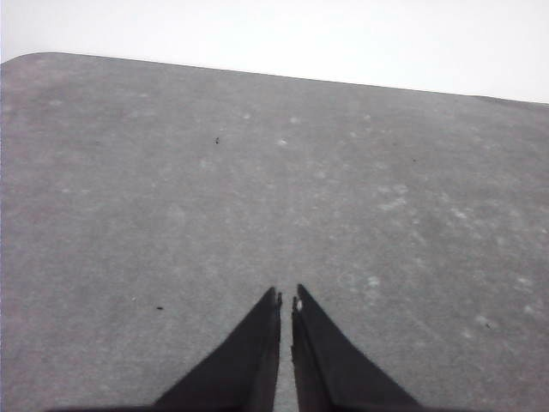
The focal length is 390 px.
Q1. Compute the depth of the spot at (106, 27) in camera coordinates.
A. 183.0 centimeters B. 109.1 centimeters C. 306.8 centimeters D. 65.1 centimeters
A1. D

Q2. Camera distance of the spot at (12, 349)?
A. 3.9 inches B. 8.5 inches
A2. B

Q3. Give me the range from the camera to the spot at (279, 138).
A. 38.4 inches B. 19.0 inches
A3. B

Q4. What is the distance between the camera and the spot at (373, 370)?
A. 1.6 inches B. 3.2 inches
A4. B

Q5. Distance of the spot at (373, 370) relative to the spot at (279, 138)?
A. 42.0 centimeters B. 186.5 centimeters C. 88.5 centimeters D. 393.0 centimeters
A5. A

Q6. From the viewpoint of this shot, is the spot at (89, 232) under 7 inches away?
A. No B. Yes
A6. A

